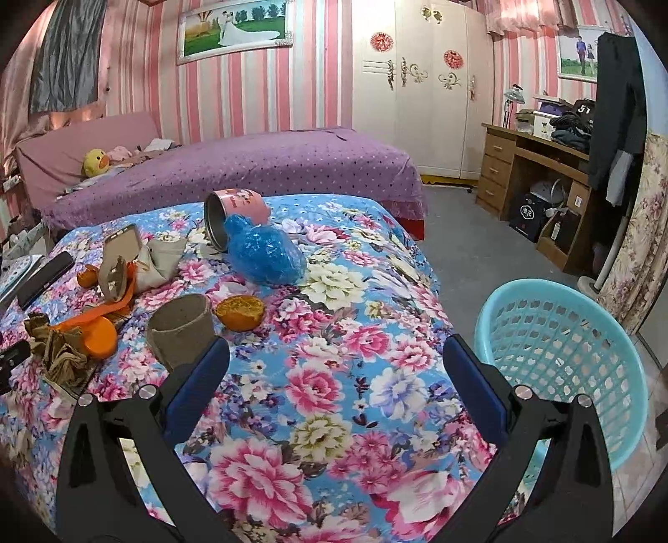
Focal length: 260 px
### What is the Euclidean distance between the surface at [436, 128] and the surface at [347, 265]?
Looks like 2.52 meters.

### depth check: the surface at [244, 159] beyond the surface at [197, 433]? Reply YES or NO.
YES

### Is the surface at [347, 265] located more distant from the camera compared to the surface at [436, 210]? Reply YES or NO.
NO

### Q: distance between the surface at [197, 433] and the surface at [413, 120]?
2.61 meters

### Could you check if the surface at [423, 134] is closer to the camera than 3.6 meters? Reply YES or NO.
YES

